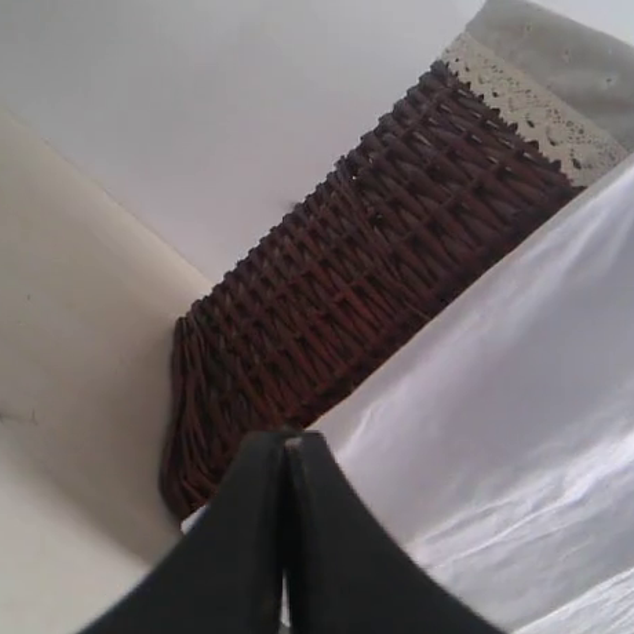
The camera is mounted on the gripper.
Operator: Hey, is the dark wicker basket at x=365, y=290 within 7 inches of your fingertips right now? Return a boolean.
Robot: False
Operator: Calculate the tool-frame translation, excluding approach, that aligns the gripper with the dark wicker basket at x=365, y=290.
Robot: 1.9 inches to the right and 2.3 inches down
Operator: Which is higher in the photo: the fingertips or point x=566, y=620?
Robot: The fingertips
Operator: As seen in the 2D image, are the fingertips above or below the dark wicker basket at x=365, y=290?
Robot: Below
